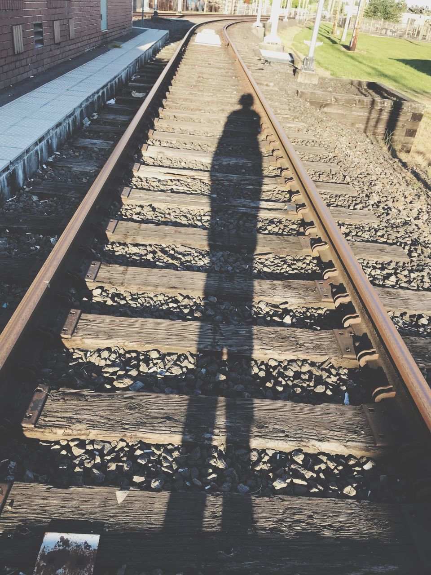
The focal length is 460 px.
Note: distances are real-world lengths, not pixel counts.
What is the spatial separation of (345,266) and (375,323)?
653mm

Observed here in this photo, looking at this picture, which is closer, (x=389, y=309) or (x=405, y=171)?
(x=389, y=309)

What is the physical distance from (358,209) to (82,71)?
267 inches

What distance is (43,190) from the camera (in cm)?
435

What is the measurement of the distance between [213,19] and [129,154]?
3252 cm

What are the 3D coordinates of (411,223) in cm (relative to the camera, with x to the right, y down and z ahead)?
(193, -63, 453)

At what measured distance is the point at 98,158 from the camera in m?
5.31

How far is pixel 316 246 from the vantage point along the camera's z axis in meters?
3.53

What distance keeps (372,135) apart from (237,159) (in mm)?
4448

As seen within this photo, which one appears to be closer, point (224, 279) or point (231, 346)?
point (231, 346)

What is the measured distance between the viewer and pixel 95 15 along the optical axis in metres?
12.4

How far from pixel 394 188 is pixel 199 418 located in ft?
14.5

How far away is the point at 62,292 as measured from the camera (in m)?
2.69

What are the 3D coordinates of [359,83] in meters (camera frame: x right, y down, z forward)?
(3.70, -5.23, 11.80)

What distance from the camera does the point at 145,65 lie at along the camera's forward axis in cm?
1114

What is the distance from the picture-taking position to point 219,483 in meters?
1.86

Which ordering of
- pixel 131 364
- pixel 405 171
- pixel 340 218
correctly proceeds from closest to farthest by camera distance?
pixel 131 364, pixel 340 218, pixel 405 171

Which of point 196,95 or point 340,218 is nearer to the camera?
point 340,218

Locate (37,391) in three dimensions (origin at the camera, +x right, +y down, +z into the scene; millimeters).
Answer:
(-812, 473, 2104)

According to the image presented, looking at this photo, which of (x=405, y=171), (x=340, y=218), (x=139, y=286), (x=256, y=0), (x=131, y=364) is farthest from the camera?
(x=256, y=0)

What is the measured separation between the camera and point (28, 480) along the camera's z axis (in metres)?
1.81

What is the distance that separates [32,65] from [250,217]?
21.0 feet

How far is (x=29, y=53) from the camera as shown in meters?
8.09
